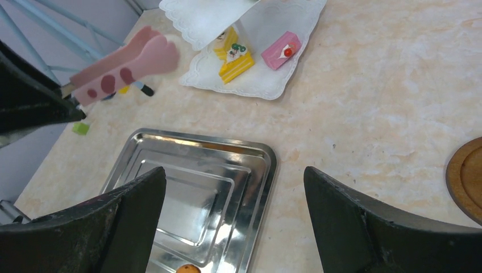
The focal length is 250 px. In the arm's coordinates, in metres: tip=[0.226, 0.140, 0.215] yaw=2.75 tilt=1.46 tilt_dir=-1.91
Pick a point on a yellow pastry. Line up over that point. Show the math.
Yellow pastry: at (236, 60)
Spot straight below the gripper: (305, 236)
Error right in the image ≈ -0.076 m
Error up in the image ≈ 0.314 m
Image right, in the arm's axes = (cos(yaw), sin(yaw)) = (cos(2.75), sin(2.75)) = (-0.924, 0.382)
Image up, in the arm's axes = (-sin(yaw), cos(yaw)) = (-0.382, -0.924)
Move = error right · image right + error up · image up = -0.076 · (-0.924, 0.382) + 0.314 · (-0.382, -0.924) = (-0.050, -0.319) m
Goal = tip + move = (0.226, 0.140) + (-0.050, -0.319) = (0.176, -0.179) m
Length of the move = √((-0.050)² + (-0.319)²) = 0.323 m
Lined up to begin with (within 0.02 m)? 0.323 ≥ 0.02, so no
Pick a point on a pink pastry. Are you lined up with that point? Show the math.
Pink pastry: at (280, 50)
Spot straight below the gripper: (305, 236)
Error right in the image ≈ 0.009 m (measured parallel to the ground, though from here the point appears left of the landing spot)
Error up in the image ≈ 0.299 m
Image right, in the arm's axes = (cos(yaw), sin(yaw)) = (cos(2.75), sin(2.75)) = (-0.924, 0.382)
Image up, in the arm's axes = (-sin(yaw), cos(yaw)) = (-0.382, -0.924)
Move = error right · image right + error up · image up = 0.009 · (-0.924, 0.382) + 0.299 · (-0.382, -0.924) = (-0.123, -0.273) m
Goal = tip + move = (0.226, 0.140) + (-0.123, -0.273) = (0.103, -0.133) m
Length of the move = √((-0.123)² + (-0.273)²) = 0.299 m
Lined up (within 0.02 m)? 0.299 ≥ 0.02, so no
